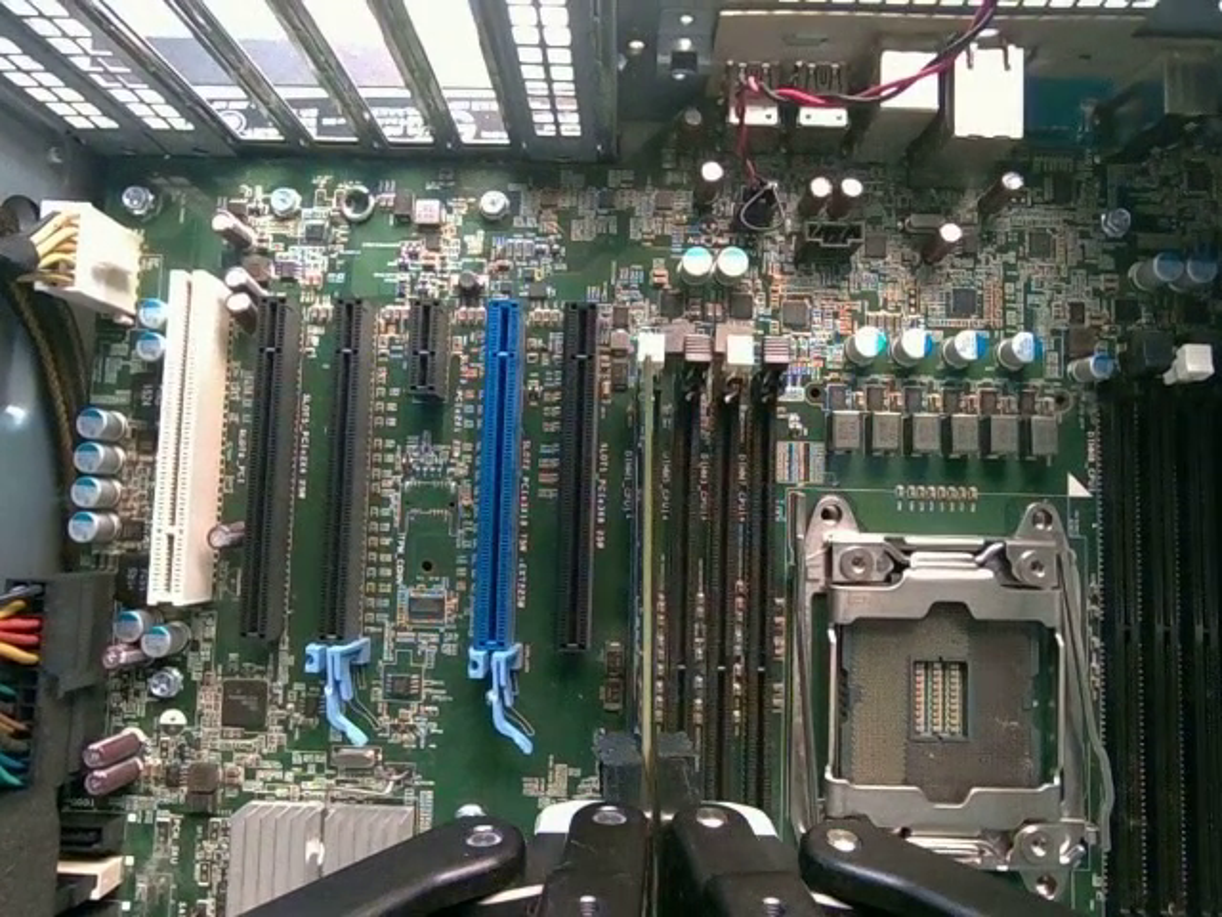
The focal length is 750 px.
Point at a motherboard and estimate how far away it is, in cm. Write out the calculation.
Position in the image: (510, 564)
Opposite edges: (74, 532), (1105, 528)
Span in pixels = sqrt((1105 - 74)^2 + (532 - 528)^2) = 1031 px
Actual span ≈ 27.2 cm
Distance from the camera = focal length * actual span / span in pixels = 750 * 27.2 / 1031 = 19.8 cm
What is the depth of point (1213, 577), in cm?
19.6
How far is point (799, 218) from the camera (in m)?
0.206
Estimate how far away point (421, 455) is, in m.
0.203
